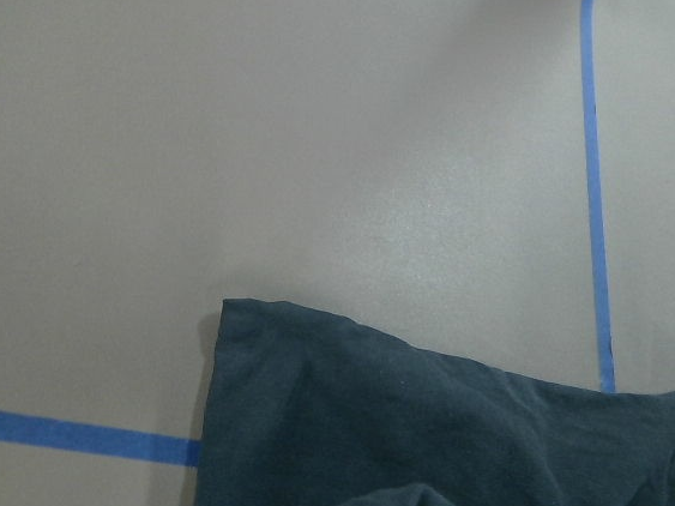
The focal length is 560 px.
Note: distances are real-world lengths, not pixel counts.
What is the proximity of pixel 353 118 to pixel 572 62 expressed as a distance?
173mm

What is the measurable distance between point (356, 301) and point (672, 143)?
0.869 feet

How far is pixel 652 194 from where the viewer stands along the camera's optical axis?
35.2cm

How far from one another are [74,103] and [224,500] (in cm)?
18.2

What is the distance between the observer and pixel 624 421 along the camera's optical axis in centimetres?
27.9

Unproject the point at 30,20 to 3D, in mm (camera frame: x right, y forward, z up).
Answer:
(-142, 261, 107)

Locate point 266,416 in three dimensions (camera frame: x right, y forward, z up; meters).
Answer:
(-0.028, 0.225, -0.066)

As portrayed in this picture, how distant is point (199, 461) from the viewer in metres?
0.212

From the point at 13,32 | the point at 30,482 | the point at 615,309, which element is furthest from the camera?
the point at 615,309

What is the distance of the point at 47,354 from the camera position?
0.709 feet

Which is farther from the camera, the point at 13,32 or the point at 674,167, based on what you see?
the point at 674,167

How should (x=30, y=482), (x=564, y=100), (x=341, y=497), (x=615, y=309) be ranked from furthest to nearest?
(x=564, y=100) → (x=615, y=309) → (x=341, y=497) → (x=30, y=482)

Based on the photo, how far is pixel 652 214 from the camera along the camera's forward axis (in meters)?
0.346

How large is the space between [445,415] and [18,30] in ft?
0.857

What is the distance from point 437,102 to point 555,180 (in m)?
0.085

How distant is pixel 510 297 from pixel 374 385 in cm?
9.5

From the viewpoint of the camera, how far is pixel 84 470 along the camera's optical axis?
206 mm

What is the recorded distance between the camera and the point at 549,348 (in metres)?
0.288

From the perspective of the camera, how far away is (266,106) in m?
0.285

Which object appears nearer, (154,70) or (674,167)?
(154,70)

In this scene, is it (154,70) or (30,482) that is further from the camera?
(154,70)

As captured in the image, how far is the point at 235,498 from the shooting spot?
8.29 inches

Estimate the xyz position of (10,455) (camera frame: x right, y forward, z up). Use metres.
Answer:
(-0.117, 0.200, -0.072)
